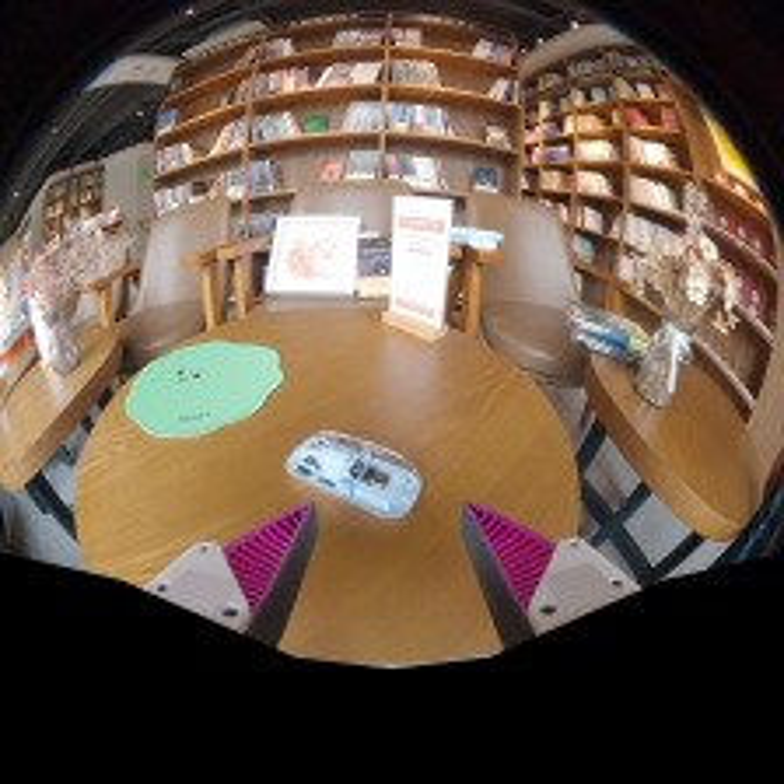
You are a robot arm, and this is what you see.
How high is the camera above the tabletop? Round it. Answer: 21 cm.
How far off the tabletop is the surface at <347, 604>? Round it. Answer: 0 cm.
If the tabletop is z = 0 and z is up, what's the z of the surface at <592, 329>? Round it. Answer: 4 cm.
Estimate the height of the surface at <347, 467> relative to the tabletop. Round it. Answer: 2 cm.
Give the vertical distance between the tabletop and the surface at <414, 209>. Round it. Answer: 20 cm.
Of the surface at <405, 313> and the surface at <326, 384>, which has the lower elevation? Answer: The surface at <326, 384>.
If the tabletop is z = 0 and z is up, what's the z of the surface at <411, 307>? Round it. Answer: 4 cm.
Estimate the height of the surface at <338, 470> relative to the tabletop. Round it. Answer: 2 cm.
